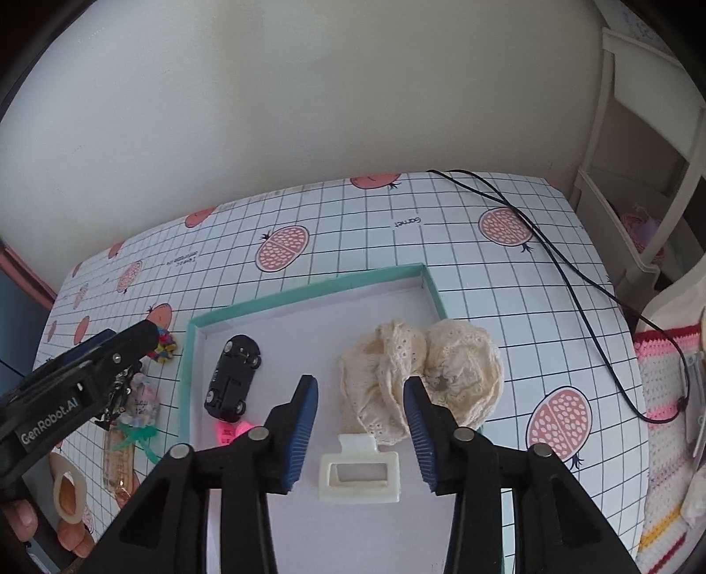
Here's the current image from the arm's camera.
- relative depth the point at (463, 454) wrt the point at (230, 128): -24.7 centimetres.
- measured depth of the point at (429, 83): 25.6 centimetres.
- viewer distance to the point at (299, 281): 27.0 centimetres.
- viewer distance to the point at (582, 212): 32.8 centimetres.
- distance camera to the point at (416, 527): 14.4 centimetres.
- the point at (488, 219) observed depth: 27.3 centimetres.
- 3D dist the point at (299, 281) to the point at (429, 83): 31.4 centimetres.
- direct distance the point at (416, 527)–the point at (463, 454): 13.3 centimetres.
